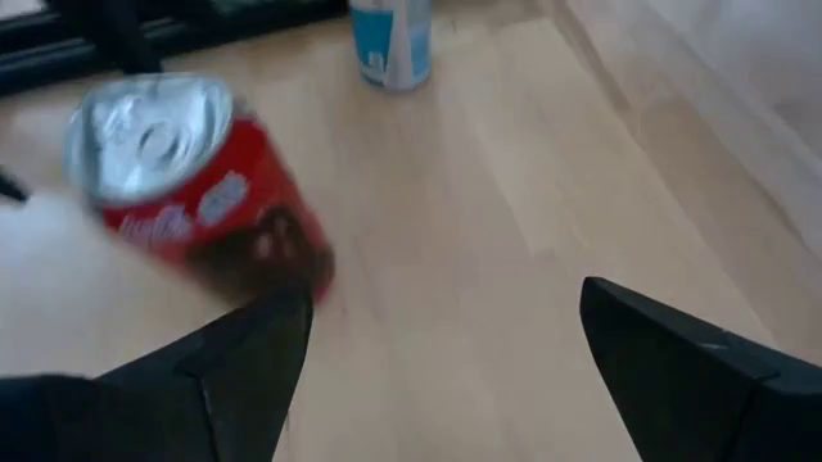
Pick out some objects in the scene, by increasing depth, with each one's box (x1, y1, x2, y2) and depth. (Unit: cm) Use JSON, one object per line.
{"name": "red soda can", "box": [64, 74, 334, 302], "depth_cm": 12.8}
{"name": "blue and white can", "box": [349, 0, 432, 91], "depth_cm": 26.1}

